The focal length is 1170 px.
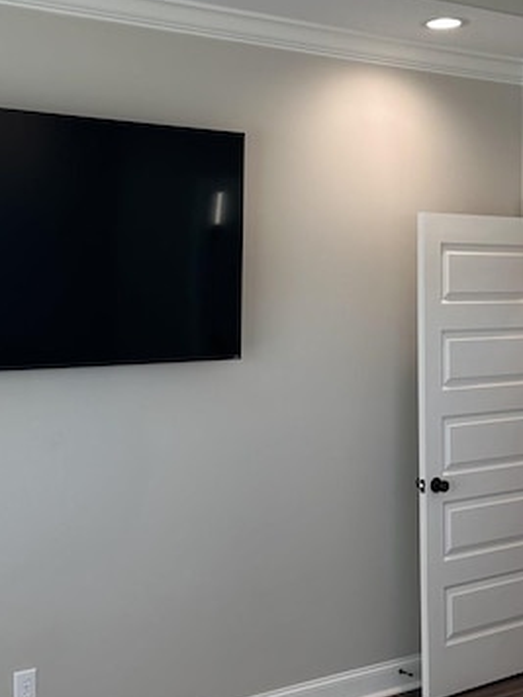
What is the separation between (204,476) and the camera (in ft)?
14.0

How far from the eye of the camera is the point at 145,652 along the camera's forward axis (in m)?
4.13

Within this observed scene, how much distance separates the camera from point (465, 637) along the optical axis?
15.8 ft

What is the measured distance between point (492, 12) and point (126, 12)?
4.23ft

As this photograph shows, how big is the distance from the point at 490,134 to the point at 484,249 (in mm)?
580

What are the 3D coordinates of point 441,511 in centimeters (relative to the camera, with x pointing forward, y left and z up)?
(470, -73, -67)

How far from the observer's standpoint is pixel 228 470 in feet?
14.2

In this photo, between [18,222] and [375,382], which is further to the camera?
[375,382]

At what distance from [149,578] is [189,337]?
87 cm

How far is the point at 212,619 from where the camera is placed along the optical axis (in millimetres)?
4292

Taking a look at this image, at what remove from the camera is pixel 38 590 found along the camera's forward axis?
388 cm

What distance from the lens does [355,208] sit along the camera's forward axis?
467cm

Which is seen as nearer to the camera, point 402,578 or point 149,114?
point 149,114

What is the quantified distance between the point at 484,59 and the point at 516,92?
32cm

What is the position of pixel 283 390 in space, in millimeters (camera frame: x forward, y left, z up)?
(4466, -84, -163)

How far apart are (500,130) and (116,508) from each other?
2412 mm

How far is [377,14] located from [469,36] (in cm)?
51

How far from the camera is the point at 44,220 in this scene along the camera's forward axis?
12.3 ft

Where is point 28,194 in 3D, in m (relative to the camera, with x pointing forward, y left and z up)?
(3.72, 0.73, 0.48)

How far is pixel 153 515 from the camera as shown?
163 inches
